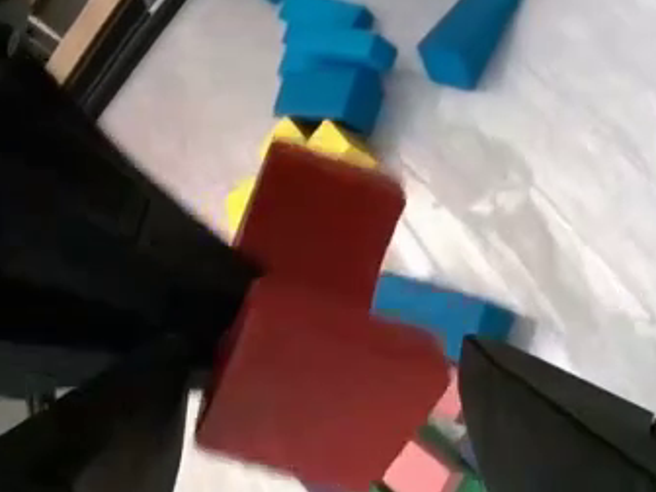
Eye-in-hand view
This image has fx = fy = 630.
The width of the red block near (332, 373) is 3 cm.
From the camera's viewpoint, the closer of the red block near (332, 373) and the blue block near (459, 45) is the red block.
